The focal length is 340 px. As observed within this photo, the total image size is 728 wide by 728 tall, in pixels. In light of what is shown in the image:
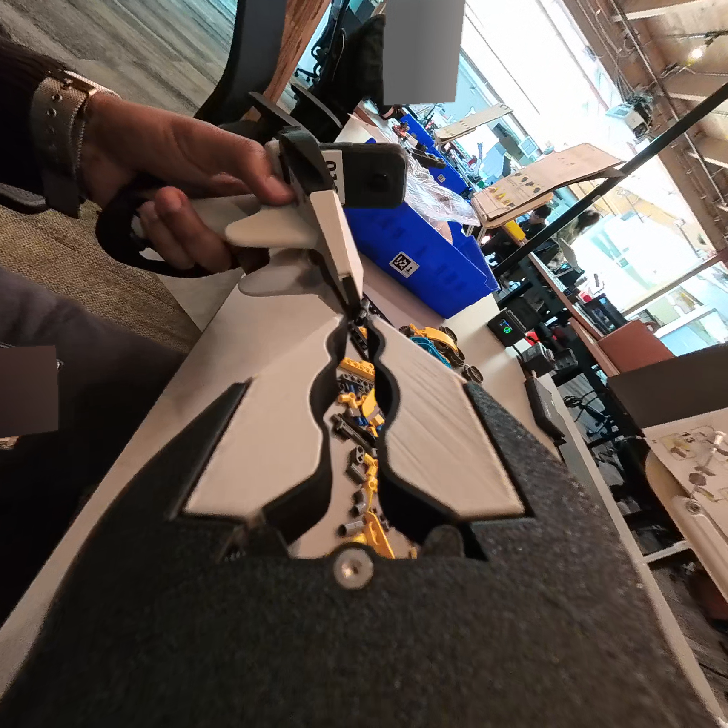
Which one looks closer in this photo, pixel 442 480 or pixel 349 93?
pixel 442 480

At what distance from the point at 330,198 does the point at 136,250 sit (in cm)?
12.6

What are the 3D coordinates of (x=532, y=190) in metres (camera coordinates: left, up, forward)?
(-0.615, 0.637, 1.231)

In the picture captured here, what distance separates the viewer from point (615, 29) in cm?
441.7

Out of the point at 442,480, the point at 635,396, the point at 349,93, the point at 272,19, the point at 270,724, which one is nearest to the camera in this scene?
the point at 270,724

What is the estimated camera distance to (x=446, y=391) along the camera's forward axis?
0.094 meters

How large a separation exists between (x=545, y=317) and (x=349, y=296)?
10.052ft

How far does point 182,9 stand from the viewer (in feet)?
9.795

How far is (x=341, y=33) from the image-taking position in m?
1.784

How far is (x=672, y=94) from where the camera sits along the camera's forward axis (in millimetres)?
4354

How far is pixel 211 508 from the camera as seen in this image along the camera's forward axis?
0.066 meters

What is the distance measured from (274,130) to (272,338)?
901 mm

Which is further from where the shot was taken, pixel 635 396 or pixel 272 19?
pixel 272 19

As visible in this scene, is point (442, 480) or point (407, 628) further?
point (442, 480)

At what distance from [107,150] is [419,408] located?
0.230 m

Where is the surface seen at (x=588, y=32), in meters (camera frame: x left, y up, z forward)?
(-3.019, 4.452, 4.456)

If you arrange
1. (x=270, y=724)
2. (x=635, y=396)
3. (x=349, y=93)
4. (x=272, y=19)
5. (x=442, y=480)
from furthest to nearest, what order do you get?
(x=349, y=93), (x=272, y=19), (x=635, y=396), (x=442, y=480), (x=270, y=724)

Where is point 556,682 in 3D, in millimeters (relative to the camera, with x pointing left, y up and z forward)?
(-23, -39, 43)

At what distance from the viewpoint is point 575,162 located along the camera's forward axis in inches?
48.84

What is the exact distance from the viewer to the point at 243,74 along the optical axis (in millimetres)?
966

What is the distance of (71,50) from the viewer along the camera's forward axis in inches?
60.93

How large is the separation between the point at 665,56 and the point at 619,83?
0.500 m

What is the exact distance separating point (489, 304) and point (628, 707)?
37.98 inches
